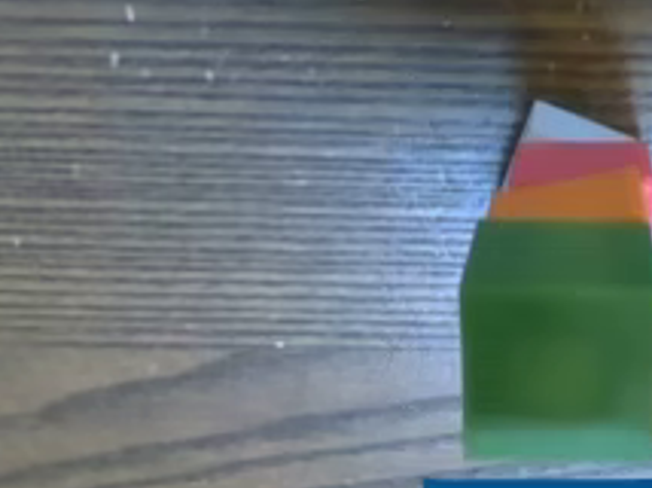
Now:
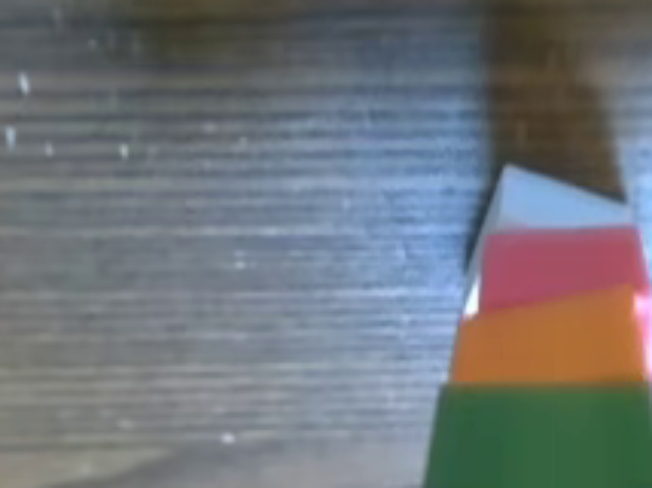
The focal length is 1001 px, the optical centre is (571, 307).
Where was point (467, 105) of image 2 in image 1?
[505, 45]
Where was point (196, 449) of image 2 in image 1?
[251, 353]
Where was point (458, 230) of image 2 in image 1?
[491, 157]
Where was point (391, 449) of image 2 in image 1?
[424, 360]
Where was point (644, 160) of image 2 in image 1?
out of view
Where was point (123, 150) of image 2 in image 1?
[208, 75]
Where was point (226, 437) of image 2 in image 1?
[278, 342]
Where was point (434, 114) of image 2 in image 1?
[476, 52]
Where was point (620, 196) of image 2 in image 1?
[633, 132]
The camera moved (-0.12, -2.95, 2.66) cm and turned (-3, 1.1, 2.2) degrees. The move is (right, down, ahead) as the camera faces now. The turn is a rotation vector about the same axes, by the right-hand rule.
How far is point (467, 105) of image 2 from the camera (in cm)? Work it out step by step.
Same point in image 1: (505, 45)
Lens distortion: small
With the camera's turn undone = (505, 45) rotated by (3, -1.1, -2.2) degrees = (473, -9)
Parallax in y = -9 - 105 = -114 px
Pixels from centre = -9 - 307 = -316 px
Depth = (focal length · move down - pixels from centre · move ahead) / parallax = (1001 · (-2.95) - (-316) · 2.66) / (-114) = (-2952.95 - (-840.56)) / (-114) = -2112.39 / (-114) = 18.5 cm
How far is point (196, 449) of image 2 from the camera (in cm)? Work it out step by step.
Same point in image 1: (251, 353)
Lens distortion: small
With the camera's turn undone = (251, 353) rotated by (3, -1.1, -2.2) degrees = (231, 313)
Parallax in y = 313 - 449 = -136 px
Pixels from centre = 313 - 307 = 6 px
Depth = (focal length · move down - pixels from centre · move ahead) / parallax = (1001 · (-2.95) - 6 · 2.66) / (-136) = (-2952.95 - 15.96) / (-136) = -2968.91 / (-136) = 21.8 cm
